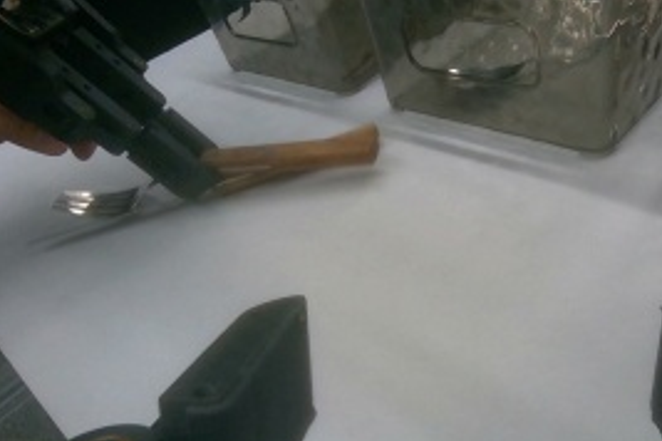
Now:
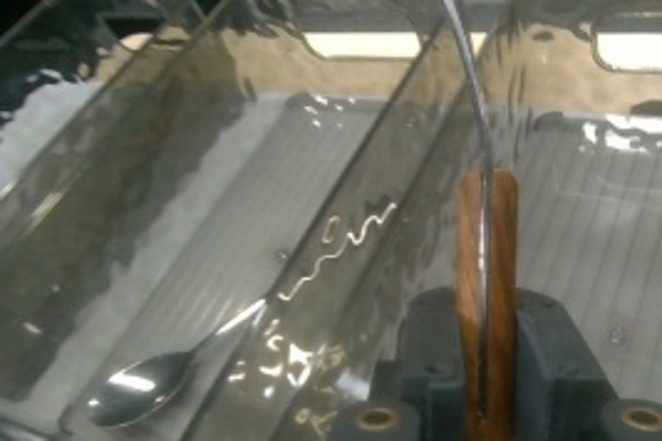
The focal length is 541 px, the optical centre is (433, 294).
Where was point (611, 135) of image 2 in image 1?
out of view
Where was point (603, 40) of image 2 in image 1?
out of view
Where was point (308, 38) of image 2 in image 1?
out of view
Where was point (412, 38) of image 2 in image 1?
out of view
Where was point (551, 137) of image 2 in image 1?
out of view
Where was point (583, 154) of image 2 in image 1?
out of view
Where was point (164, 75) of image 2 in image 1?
out of view
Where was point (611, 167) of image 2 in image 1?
out of view
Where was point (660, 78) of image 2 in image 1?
out of view
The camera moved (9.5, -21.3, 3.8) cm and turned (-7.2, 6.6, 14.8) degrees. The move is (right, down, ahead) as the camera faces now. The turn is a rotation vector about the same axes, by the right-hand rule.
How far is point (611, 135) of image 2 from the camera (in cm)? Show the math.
Same point in image 1: out of view, so can't triangulate
Depth by eye ~ 28.2 cm
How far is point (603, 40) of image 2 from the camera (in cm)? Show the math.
Same point in image 1: out of view, so can't triangulate
Depth by eye ~ 25.2 cm
